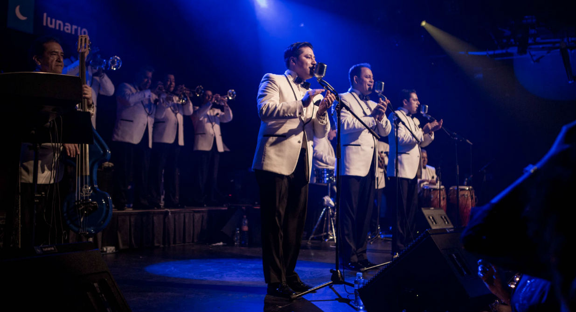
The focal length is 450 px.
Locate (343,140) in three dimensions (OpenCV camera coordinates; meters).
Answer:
(0.63, -0.17, 5.10)

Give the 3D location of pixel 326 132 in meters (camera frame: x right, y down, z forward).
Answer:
(0.33, -0.20, 3.90)

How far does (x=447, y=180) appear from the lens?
12.3 meters

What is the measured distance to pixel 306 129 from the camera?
12.7ft

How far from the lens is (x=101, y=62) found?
6.02 meters

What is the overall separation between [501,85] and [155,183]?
9450mm

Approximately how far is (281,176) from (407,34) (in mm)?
7618

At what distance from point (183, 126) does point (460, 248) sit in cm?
642

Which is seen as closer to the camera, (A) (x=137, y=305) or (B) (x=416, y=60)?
(A) (x=137, y=305)

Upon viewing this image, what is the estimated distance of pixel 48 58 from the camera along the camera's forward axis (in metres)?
3.88

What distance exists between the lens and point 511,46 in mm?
9906

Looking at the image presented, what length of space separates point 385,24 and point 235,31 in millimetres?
3280

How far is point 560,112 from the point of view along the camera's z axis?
38.9 feet

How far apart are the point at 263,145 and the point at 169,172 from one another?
4792 millimetres

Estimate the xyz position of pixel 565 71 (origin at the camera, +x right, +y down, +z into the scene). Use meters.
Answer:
(7.00, -2.13, 11.37)

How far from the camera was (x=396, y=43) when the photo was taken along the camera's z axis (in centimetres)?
1026

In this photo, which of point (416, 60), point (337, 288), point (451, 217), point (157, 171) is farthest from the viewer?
point (416, 60)

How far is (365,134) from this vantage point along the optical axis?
5.03 meters

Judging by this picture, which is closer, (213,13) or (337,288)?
(337,288)

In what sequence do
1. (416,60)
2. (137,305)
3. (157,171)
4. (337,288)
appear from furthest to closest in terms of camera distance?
1. (416,60)
2. (157,171)
3. (337,288)
4. (137,305)

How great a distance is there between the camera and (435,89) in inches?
471

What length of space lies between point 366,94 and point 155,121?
13.2ft
